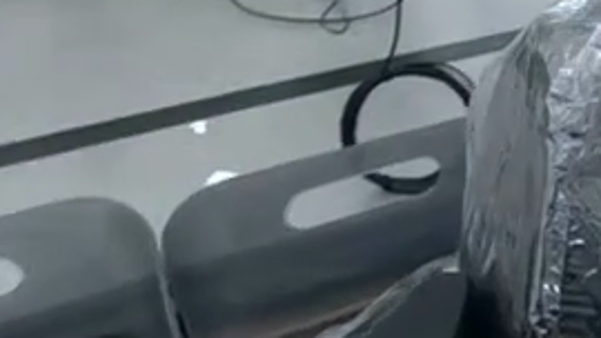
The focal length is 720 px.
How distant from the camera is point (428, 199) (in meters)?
0.264

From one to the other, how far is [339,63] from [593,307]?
1.851m

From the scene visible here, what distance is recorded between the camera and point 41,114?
183.9cm

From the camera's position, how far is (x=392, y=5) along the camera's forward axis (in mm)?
2076

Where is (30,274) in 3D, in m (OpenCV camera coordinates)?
(-0.081, 0.033, 0.243)

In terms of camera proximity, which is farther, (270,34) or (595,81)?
(270,34)

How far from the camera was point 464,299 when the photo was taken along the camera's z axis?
0.288 feet

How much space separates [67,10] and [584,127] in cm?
223.3

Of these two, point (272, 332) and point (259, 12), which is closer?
point (272, 332)

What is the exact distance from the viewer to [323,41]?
197.3cm

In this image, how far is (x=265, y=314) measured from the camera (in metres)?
0.272

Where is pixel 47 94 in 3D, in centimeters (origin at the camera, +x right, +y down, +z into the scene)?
(-59.3, -18.1, 189.4)

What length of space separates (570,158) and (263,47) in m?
1.927

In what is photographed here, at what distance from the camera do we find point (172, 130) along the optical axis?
1.768 m

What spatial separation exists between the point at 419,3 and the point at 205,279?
6.367 ft

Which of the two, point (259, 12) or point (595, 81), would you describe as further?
point (259, 12)

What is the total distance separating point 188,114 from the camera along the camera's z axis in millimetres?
1799

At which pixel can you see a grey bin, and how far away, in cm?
(332, 285), 27.7 cm
